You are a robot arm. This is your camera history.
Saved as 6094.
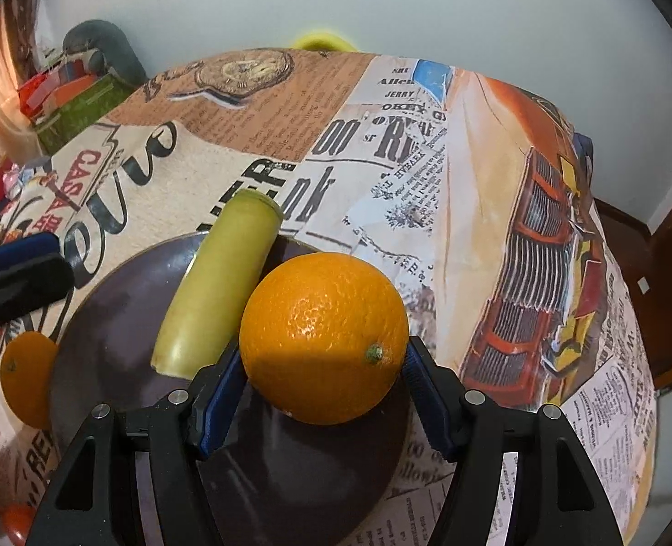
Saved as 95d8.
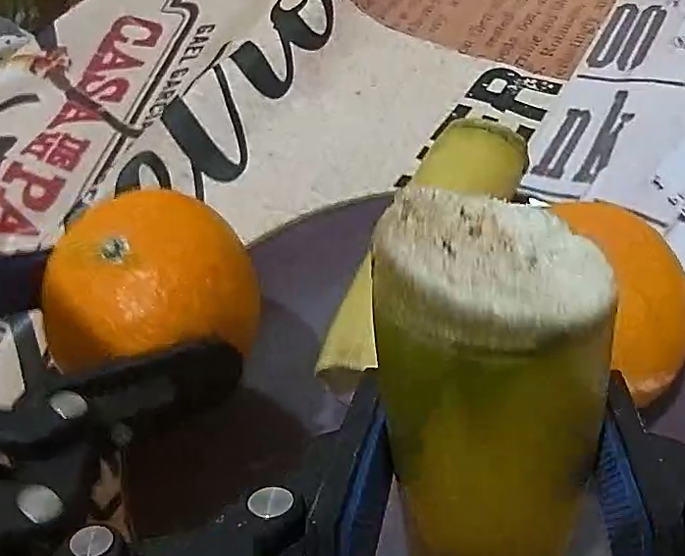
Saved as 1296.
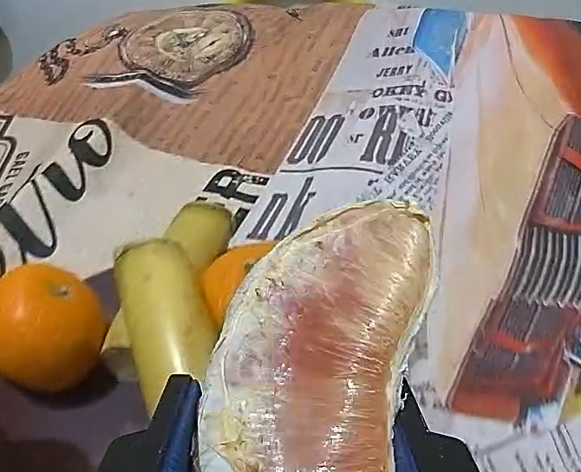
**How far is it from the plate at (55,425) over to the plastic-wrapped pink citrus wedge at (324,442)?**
178 mm

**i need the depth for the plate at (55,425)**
222 mm

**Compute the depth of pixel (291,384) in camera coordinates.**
103 mm

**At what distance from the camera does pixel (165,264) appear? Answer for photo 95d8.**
147 mm

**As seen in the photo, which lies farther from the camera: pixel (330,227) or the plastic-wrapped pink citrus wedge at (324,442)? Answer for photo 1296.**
pixel (330,227)

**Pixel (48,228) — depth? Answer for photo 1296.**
345 mm

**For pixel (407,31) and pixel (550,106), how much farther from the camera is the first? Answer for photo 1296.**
114 mm

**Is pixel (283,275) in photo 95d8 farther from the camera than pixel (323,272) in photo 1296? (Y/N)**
Y

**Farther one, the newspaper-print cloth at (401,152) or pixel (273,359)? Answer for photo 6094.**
the newspaper-print cloth at (401,152)

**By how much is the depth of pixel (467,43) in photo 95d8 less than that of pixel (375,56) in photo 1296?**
156 mm

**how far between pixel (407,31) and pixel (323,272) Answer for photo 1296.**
412 mm

